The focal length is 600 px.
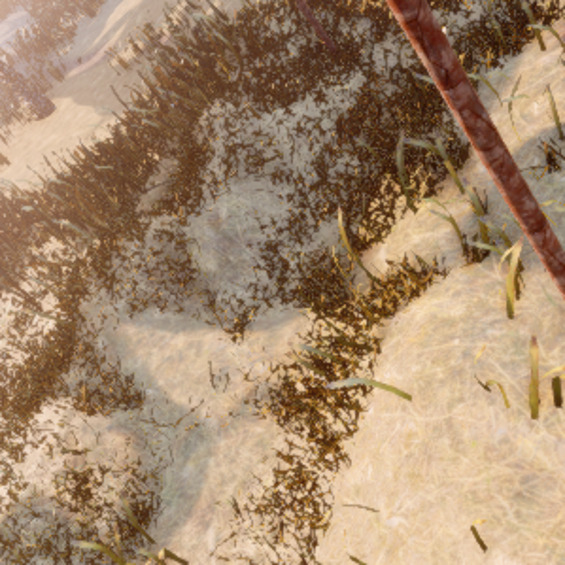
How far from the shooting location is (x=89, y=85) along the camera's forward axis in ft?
73.9

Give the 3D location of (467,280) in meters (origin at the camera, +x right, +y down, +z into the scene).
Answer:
(2.31, -0.02, 8.07)

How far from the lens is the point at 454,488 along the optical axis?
6.33 meters

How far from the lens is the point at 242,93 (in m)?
13.6

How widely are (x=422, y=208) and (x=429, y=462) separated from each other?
4579mm

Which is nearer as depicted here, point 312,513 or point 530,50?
point 312,513

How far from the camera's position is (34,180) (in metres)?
18.8

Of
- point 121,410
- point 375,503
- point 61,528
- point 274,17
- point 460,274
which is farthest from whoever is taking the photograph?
point 274,17

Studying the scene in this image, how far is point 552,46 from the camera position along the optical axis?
10.0 metres

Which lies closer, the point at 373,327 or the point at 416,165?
the point at 373,327

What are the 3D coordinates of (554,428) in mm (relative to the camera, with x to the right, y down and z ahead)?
(2624, 1435, 6263)

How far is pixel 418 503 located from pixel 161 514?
4.00m

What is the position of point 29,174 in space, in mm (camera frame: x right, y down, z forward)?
(-8505, -3593, 19384)

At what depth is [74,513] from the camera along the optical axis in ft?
29.7

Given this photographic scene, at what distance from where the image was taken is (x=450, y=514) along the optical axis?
243 inches

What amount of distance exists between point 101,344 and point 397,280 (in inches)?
222

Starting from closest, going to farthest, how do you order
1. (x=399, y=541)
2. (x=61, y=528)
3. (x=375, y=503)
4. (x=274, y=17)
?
(x=399, y=541)
(x=375, y=503)
(x=61, y=528)
(x=274, y=17)

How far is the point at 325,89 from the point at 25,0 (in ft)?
116

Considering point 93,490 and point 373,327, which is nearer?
point 373,327

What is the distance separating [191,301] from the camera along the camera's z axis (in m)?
11.5

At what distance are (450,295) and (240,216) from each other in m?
4.95

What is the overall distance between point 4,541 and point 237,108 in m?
9.15

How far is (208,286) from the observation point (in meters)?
11.3
